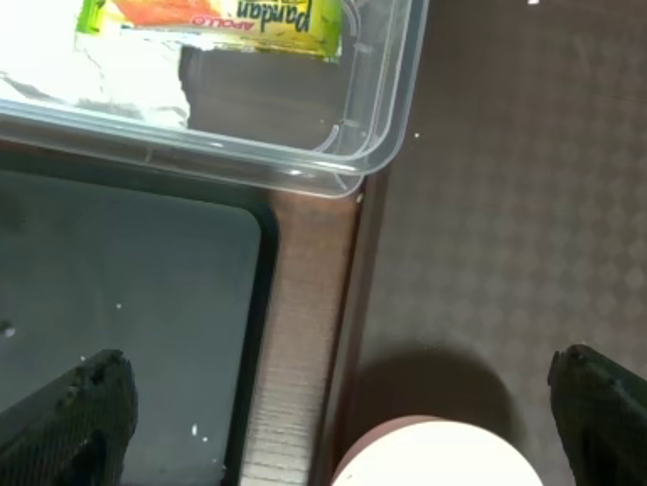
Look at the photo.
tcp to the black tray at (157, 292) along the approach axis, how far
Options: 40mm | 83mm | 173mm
173mm
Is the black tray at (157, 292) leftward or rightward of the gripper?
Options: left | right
left
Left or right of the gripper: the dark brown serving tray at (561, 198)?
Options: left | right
right
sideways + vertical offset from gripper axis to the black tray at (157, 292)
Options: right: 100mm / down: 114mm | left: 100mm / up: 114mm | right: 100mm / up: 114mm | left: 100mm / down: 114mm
left: 100mm / down: 114mm
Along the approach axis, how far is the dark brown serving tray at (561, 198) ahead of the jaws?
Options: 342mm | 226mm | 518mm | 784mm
226mm
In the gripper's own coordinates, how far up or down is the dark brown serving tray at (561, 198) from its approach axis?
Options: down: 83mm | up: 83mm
down: 83mm
